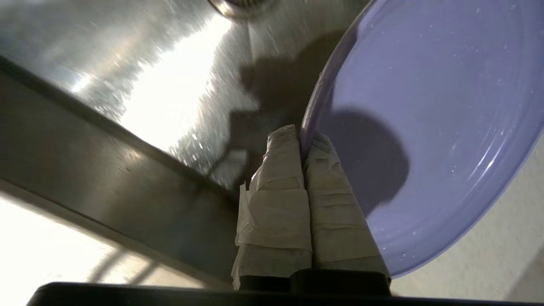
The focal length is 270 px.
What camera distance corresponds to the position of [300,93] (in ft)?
1.365

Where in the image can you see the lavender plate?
(425, 127)
